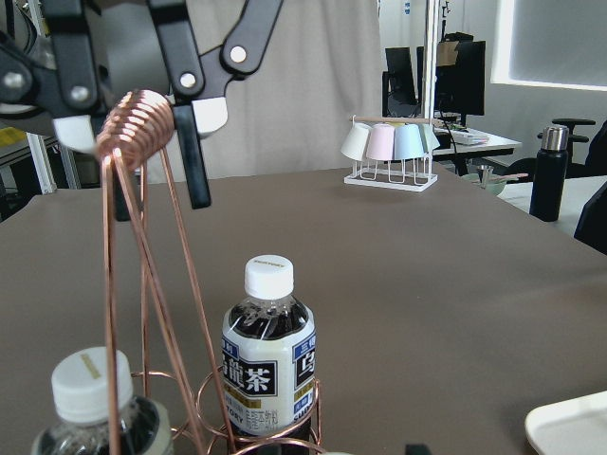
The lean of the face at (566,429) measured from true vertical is 87°.
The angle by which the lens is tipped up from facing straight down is 69°.
